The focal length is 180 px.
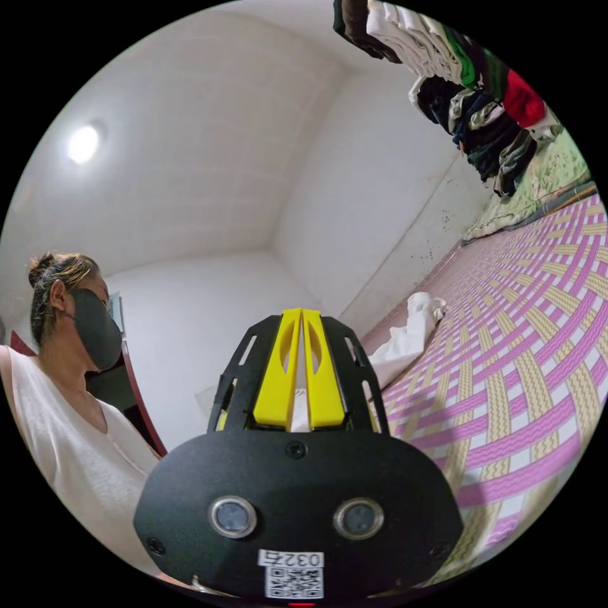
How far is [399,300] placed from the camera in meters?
1.67

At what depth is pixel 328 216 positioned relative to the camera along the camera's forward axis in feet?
6.16

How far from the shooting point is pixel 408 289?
1.57 meters

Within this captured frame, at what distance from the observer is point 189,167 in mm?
1249

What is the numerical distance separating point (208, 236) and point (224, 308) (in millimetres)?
1079

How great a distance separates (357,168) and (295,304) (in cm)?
172.6

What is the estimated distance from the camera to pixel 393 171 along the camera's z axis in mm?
1205

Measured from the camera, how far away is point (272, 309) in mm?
2104

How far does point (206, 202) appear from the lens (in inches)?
67.08

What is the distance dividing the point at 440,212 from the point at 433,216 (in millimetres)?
76

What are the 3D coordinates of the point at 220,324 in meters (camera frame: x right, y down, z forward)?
(-0.879, 0.156, 1.735)

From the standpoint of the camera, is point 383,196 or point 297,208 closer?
point 383,196

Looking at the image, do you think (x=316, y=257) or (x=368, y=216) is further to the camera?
(x=316, y=257)

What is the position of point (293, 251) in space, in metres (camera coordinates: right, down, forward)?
(-0.153, -0.840, 2.472)

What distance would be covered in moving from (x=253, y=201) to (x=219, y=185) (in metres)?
0.52

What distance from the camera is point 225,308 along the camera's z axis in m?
1.89

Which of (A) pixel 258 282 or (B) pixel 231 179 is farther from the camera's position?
(A) pixel 258 282

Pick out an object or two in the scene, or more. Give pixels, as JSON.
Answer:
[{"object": "white shirt", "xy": [406, 339]}, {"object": "green patterned quilt", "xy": [544, 183]}]
